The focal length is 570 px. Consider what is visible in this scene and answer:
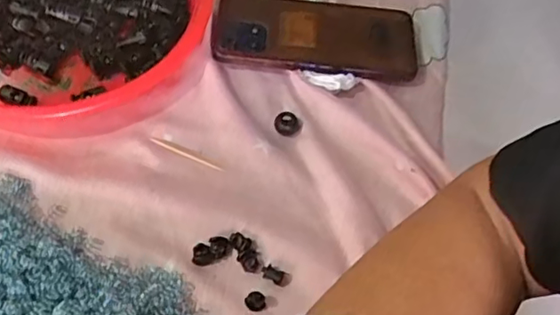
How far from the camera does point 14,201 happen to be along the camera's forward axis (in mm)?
371

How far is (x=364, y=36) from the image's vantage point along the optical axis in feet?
1.593

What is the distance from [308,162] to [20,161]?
0.672 ft

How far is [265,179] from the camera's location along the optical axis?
0.406 metres

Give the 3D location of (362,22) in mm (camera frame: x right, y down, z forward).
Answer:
(68, -113, 492)

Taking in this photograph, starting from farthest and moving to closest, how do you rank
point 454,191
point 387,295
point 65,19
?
1. point 65,19
2. point 454,191
3. point 387,295

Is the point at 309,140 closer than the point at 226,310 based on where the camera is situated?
No

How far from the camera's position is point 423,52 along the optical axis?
0.499 metres

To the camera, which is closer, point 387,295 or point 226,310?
point 387,295

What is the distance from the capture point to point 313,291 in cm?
36.2

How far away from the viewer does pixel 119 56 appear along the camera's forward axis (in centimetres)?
44.4

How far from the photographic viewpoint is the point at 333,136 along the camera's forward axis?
0.433m

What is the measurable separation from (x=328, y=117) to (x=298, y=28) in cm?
8.6

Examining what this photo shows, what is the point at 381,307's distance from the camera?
30.0 centimetres

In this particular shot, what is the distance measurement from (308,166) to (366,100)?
0.080 meters

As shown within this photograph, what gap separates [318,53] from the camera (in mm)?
462

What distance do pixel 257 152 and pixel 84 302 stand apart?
160 millimetres

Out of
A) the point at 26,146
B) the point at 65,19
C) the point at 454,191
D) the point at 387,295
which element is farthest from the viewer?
the point at 65,19

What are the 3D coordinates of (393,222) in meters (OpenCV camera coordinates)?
(0.079, 0.045, 0.403)

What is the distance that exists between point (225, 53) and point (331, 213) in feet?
0.514

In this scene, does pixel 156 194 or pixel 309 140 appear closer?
pixel 156 194

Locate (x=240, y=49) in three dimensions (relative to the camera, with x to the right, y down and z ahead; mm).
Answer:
(-32, -85, 456)

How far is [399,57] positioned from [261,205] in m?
0.180
